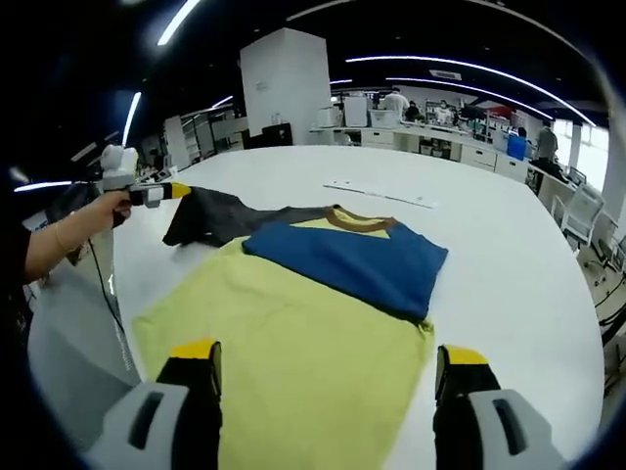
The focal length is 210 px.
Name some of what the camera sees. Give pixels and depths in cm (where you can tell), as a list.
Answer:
- brown collar (357, 221): 37.3 cm
- narrow strip (380, 196): 46.9 cm
- white table (509, 255)
- grey sleeve (210, 223): 37.7 cm

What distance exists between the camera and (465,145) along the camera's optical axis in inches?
61.22

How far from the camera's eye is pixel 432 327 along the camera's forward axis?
187mm

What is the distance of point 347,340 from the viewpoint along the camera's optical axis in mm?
194

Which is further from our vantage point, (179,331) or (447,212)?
(447,212)

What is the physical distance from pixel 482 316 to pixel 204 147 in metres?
6.831

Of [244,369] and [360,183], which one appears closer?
[244,369]

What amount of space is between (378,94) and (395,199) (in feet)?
18.257

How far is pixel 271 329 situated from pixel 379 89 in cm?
689.7

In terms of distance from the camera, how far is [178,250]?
36.0 centimetres

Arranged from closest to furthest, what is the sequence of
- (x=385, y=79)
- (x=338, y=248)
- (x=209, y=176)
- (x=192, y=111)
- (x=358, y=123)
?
(x=338, y=248) < (x=209, y=176) < (x=358, y=123) < (x=192, y=111) < (x=385, y=79)

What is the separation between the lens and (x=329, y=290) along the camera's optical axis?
250mm

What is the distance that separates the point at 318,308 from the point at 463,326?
17.2 cm

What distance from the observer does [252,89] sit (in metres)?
2.352

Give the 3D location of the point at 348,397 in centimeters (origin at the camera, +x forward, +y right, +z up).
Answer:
(14.7, 2.2, -12.9)

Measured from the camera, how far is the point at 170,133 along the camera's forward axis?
4030 millimetres

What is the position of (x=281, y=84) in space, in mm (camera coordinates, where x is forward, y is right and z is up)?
(2189, -606, 2335)

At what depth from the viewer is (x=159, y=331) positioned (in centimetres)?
20.2
